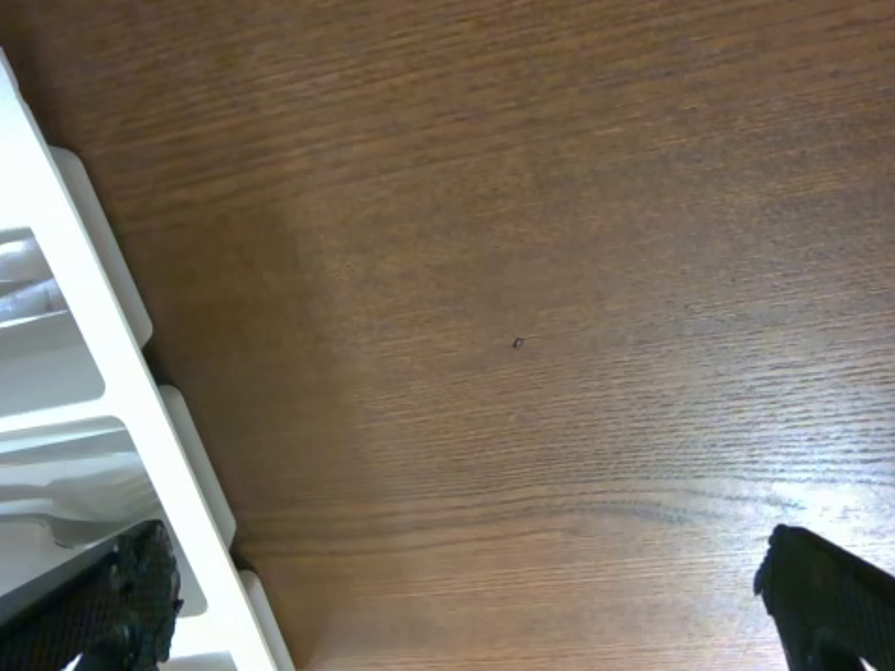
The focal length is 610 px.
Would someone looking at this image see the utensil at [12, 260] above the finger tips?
Yes.
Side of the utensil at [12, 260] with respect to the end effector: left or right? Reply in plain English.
Should be left.
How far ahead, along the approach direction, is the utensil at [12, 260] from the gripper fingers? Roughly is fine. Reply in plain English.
Roughly 17 cm.
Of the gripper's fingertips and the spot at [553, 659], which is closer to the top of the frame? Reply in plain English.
The gripper's fingertips are closer to the top edge than the spot at [553, 659].
